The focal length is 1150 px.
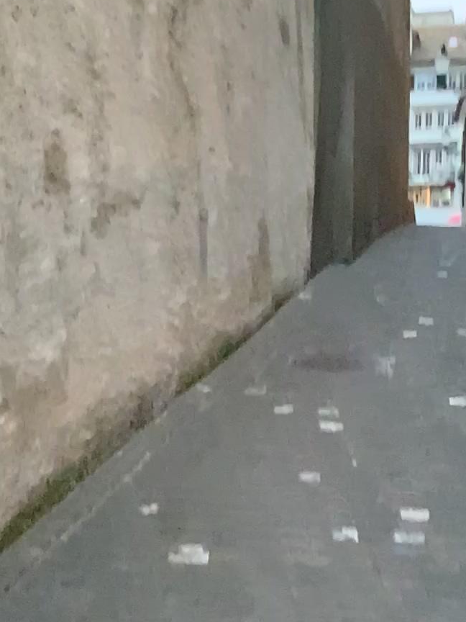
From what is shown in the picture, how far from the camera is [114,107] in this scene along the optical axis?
402 centimetres

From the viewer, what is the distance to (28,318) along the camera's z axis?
325 cm

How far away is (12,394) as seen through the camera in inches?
123

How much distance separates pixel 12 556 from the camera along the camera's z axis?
9.73 ft

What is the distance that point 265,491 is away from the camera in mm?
3496

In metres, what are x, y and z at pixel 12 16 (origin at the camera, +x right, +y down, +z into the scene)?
(-0.59, -0.79, 3.15)

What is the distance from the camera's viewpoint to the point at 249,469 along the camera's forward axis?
12.1 ft

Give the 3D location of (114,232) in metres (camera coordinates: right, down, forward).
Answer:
(-0.41, -0.27, 4.04)

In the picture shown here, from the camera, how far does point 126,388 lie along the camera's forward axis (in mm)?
4162

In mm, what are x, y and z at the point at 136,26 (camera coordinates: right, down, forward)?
(-354, -1036, 4297)

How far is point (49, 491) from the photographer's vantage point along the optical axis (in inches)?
134

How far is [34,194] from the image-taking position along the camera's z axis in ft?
10.8
